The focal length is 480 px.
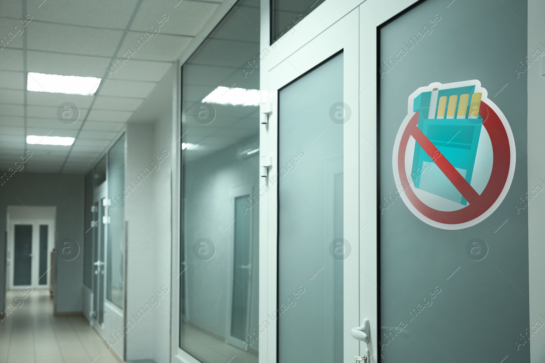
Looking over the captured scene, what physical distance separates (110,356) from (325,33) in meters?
5.79

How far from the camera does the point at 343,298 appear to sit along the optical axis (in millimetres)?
1725

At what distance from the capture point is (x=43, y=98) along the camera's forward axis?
203 inches

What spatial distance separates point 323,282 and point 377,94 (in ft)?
2.46

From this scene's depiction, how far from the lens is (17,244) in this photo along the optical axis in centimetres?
1645

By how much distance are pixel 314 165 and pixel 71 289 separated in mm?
10322

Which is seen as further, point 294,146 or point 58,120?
point 58,120

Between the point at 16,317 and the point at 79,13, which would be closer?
the point at 79,13

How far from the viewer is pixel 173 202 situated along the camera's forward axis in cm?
414

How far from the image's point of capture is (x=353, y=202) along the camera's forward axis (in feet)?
5.48

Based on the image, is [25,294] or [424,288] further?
[25,294]

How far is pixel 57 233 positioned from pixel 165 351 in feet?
22.2

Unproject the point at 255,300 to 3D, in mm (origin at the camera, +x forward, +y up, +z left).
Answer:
(2525, -621, 90)

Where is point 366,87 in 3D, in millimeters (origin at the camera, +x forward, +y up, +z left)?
(1626, 314, -316)

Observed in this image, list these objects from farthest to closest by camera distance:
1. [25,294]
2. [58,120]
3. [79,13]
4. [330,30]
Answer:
[25,294], [58,120], [79,13], [330,30]

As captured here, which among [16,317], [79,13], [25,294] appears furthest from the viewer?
[25,294]

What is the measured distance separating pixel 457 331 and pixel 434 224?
280 millimetres

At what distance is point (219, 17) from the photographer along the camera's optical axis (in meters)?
3.18

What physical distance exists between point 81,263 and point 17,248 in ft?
23.1

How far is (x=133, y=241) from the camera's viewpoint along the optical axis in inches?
239

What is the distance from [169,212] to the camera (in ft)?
17.7

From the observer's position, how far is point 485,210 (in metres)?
1.17

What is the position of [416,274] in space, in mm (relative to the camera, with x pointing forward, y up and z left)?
(1387, -267, -412)
